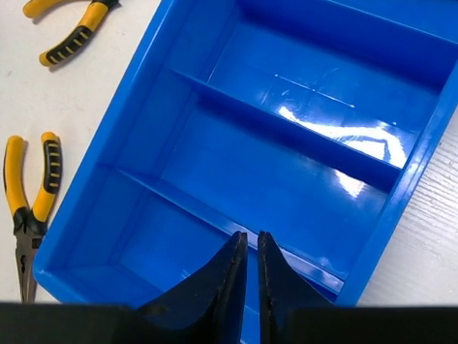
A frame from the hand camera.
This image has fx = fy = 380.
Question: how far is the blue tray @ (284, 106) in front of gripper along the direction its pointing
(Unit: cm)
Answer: Approx. 16.9cm.

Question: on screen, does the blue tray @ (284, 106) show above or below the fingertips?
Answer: Above.

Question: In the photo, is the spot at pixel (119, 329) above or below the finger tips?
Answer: Below.

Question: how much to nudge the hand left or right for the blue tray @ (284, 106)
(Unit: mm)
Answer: Right by 18mm.

